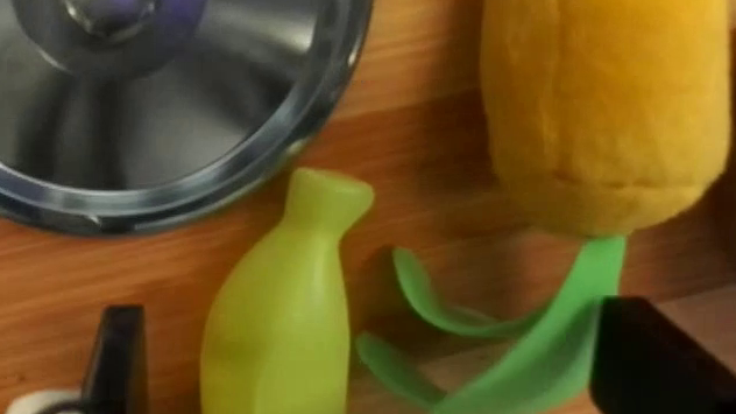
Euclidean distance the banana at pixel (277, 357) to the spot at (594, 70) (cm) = 7.7
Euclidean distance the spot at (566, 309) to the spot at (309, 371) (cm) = 5.0
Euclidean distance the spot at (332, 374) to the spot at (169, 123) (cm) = 6.1
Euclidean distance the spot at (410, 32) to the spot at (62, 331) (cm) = 9.7
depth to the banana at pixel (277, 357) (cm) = 16.7
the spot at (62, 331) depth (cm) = 17.8
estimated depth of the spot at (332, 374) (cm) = 17.4
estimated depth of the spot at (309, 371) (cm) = 17.0
